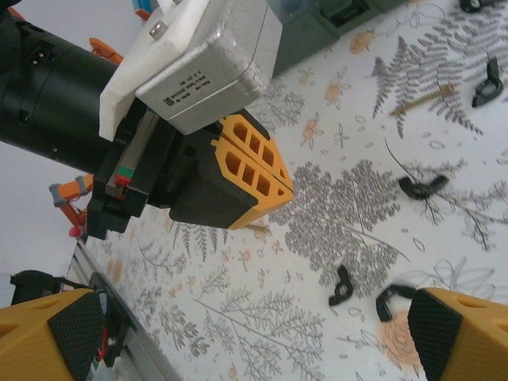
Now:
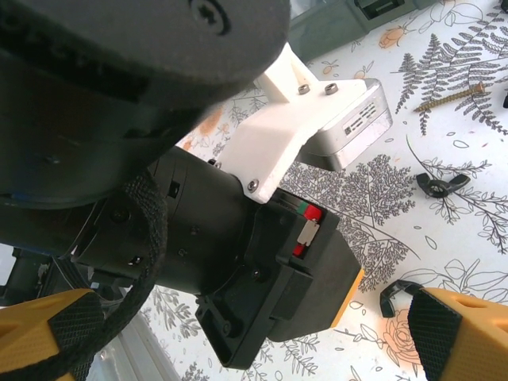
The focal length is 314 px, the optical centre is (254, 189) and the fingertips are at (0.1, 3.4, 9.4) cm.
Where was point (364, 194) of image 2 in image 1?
[351, 200]
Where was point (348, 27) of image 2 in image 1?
[318, 35]
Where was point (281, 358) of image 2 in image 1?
[289, 370]
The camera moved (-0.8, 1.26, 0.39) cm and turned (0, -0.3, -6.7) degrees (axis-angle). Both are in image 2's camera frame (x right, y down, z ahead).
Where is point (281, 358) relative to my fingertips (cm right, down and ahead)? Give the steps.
Match in image 1: (289, 370)
Lens distortion: small, but there's too little parallax to triangulate reliably
Depth by eye ≈ 21.4 cm
Right of the camera = (x - centre x) * depth / focal length = (281 - 254) * 21.4 / 314 = 1.8 cm
Down from the camera = (y - centre y) * depth / focal length = (358 - 189) * 21.4 / 314 = 11.5 cm
From the fingertips = (right, down, depth) - fingertips = (1.8, 11.5, 21.4) - (0.1, 3.4, 9.4) = (1.7, 8.1, 12.0) cm
Would the fingertips close on that exact spot? no
